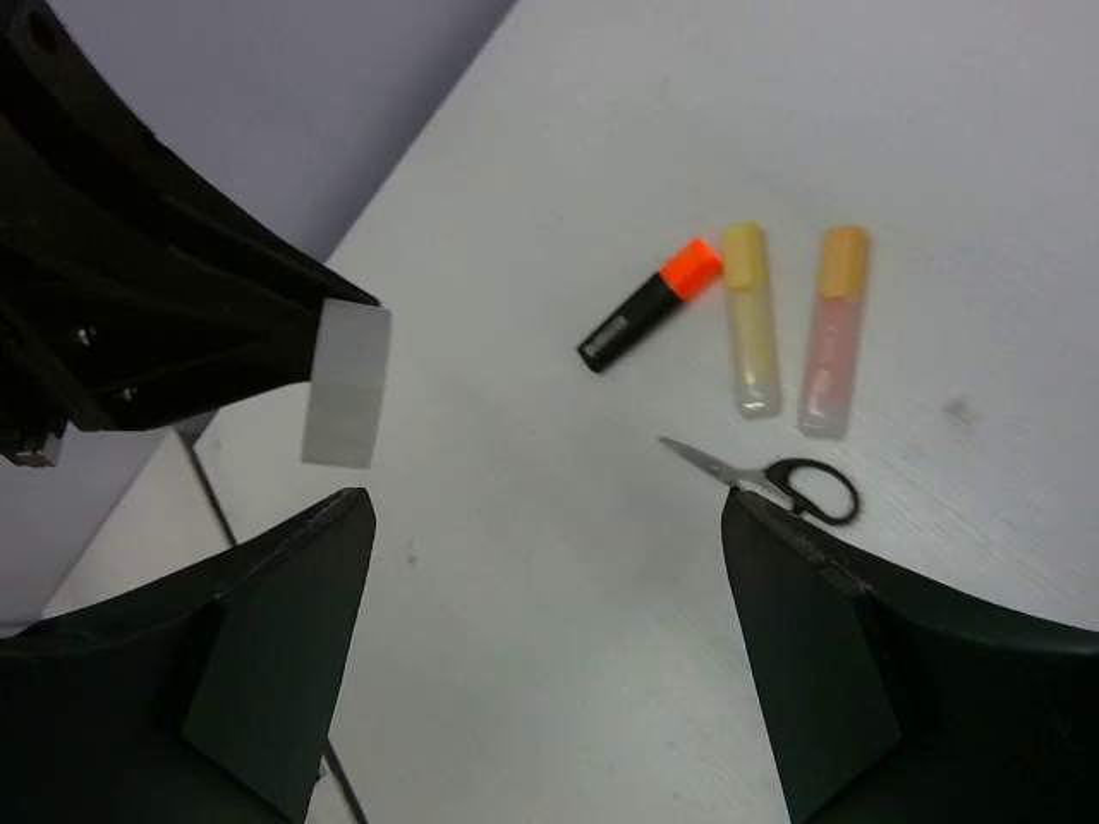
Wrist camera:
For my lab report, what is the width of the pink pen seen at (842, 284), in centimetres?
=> 2.5 cm, roughly.
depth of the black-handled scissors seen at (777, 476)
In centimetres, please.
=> I'd estimate 36.7 cm.
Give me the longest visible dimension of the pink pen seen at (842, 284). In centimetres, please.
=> I make the pink pen seen at (842, 284) about 11.7 cm.
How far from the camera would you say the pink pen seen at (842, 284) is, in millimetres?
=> Looks like 363 mm.
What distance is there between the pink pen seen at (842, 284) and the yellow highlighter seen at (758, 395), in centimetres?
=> Somewhere around 7.4 cm.
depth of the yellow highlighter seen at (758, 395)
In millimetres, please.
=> Close to 384 mm.
